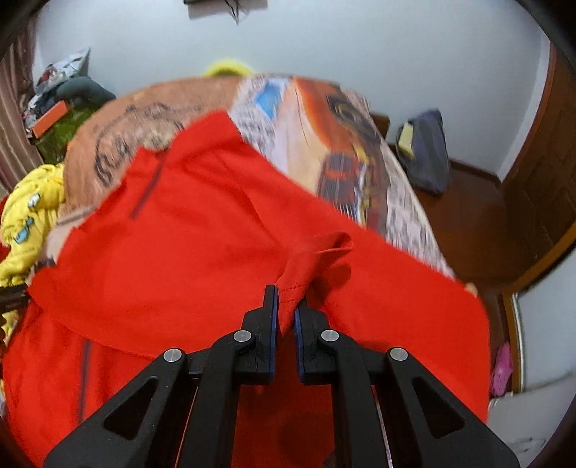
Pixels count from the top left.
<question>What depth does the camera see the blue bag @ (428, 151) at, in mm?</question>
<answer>950mm</answer>
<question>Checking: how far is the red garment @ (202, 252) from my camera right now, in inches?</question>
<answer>7.5in</answer>
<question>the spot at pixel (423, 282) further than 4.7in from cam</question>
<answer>yes</answer>
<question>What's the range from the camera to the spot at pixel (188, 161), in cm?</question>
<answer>27.7cm</answer>
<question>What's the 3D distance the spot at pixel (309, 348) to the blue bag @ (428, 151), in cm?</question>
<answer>129.5cm</answer>
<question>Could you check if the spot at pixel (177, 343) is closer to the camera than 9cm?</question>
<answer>no</answer>
